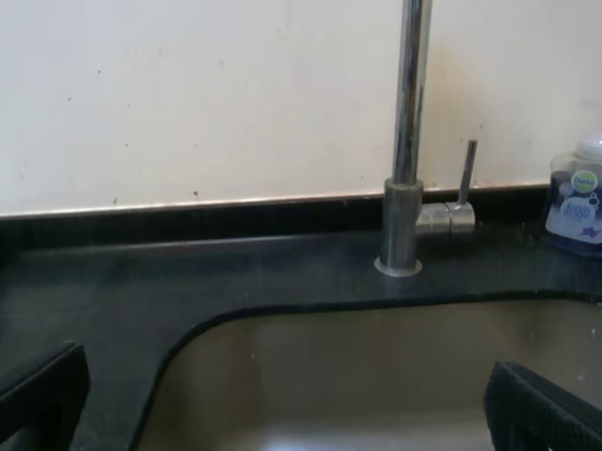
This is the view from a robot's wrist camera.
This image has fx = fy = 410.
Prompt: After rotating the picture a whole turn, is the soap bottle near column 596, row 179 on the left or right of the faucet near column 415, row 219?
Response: right

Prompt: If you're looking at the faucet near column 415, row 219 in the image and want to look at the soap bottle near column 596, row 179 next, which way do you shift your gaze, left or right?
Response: right

